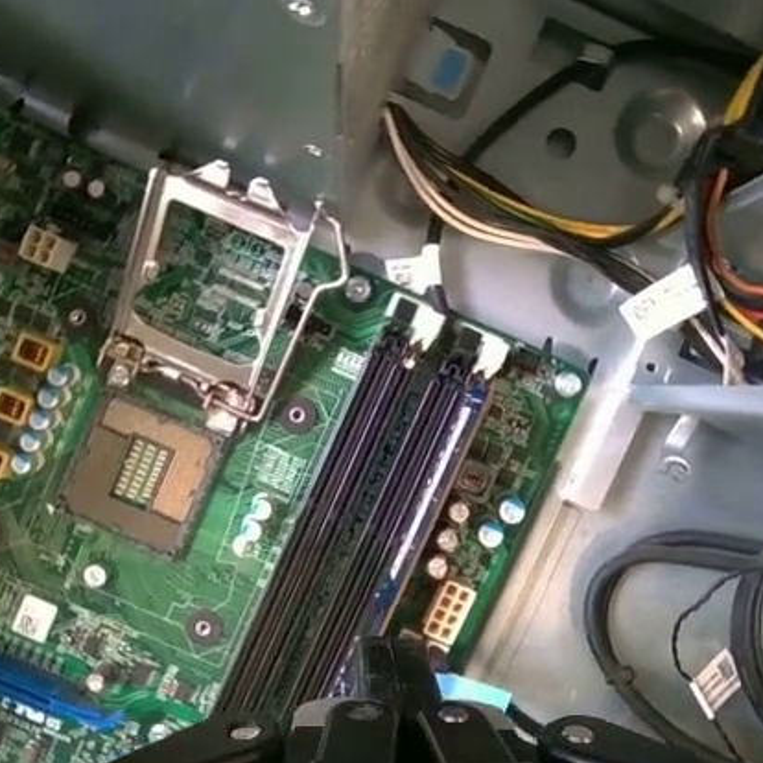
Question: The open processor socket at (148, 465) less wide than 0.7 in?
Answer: nope

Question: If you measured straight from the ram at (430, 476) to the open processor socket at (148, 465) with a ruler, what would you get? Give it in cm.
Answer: Roughly 9 cm in a straight line.

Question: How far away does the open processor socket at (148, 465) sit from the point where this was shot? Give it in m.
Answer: Roughly 0.23 m.

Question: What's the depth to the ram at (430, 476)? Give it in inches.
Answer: The camera is 9 in from the ram at (430, 476).

